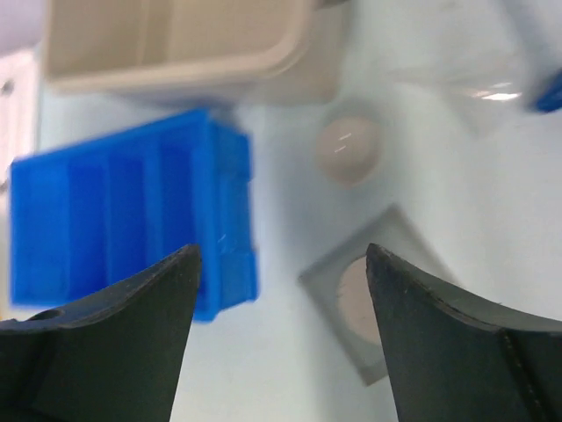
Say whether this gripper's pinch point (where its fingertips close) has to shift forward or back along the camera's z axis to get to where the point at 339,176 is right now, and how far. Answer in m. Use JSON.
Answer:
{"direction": "forward", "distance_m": 0.188}

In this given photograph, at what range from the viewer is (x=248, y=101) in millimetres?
375

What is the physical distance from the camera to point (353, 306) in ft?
1.090

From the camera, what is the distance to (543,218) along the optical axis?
0.880 ft

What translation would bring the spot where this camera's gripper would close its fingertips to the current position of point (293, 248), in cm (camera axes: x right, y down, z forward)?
(1.0, 2.0, 21.3)

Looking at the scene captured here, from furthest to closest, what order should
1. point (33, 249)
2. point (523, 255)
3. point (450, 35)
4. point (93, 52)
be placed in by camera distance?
1. point (33, 249)
2. point (93, 52)
3. point (450, 35)
4. point (523, 255)

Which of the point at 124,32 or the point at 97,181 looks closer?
the point at 124,32

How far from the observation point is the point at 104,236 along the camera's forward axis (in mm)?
482

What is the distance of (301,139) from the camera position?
0.363 m

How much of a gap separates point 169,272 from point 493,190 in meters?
0.274

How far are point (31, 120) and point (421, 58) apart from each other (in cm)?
62.9

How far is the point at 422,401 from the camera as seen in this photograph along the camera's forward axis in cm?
9.1

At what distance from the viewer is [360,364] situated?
1.079 feet

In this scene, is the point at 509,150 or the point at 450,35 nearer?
the point at 509,150

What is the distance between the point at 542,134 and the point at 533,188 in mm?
43

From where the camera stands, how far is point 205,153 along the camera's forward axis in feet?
1.028

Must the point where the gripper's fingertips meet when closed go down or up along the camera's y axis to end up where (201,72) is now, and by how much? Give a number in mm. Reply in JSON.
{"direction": "up", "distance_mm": 117}

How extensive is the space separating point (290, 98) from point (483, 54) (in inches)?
6.97

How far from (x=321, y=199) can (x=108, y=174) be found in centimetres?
25.6

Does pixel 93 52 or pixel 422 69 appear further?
pixel 93 52

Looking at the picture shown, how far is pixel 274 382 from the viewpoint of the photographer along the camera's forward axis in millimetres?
369

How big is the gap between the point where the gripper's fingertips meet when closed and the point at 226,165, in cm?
20.2

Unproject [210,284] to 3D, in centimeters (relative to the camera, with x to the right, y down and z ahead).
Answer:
(-6.7, 6.3, 30.7)

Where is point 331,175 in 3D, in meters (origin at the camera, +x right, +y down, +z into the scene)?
(0.046, -0.038, 0.342)

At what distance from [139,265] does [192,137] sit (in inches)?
7.16

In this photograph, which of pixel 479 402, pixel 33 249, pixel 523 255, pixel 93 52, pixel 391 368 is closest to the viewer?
pixel 479 402

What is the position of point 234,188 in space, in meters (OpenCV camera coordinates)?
(-0.051, -0.025, 0.343)
